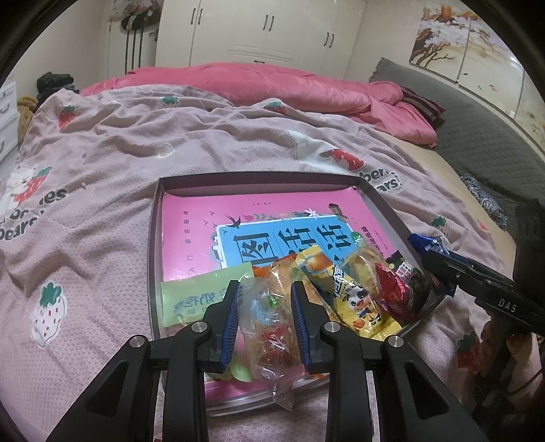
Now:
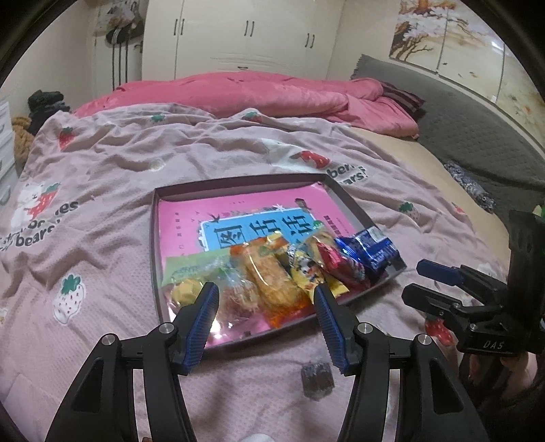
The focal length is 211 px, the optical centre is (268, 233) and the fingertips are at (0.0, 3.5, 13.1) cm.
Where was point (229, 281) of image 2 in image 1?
[255, 312]
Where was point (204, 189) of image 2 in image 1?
[220, 183]
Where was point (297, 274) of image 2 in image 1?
[343, 305]
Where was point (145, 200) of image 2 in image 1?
[147, 193]
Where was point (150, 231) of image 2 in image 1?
[151, 233]
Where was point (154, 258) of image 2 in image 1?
[154, 271]
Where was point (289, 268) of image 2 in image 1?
[331, 297]
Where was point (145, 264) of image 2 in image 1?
[142, 278]
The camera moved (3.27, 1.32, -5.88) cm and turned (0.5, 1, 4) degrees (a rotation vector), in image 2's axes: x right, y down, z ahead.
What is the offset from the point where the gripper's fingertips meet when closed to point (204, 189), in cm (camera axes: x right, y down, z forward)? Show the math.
In image 1: (220, 183)
Lens distortion: too large to triangulate
Depth: about 30.4 cm
Right of the camera: about -9.7 cm
Down from the camera: about -6.7 cm
Offset = (right, down, depth) - fingertips = (-9.7, -6.7, 30.4) - (0.0, 3.5, 13.1) = (-9.7, -10.2, 17.3) cm
Would closing now pinch that exact spot? no
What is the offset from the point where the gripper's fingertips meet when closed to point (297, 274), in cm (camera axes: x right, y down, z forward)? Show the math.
In image 1: (343, 305)
Lens distortion: too large to triangulate
Depth: about 21.8 cm
Right of the camera = (x - centre x) * depth / focal length = (297 - 268) * 21.8 / 211 = 3.0 cm
Down from the camera = (y - centre y) * depth / focal length = (274 - 233) * 21.8 / 211 = 4.2 cm
Offset = (right, down, depth) - fingertips = (3.0, 4.2, 21.8) - (0.0, 3.5, 13.1) = (3.0, 0.7, 8.7) cm
Would closing now pinch that exact spot? no
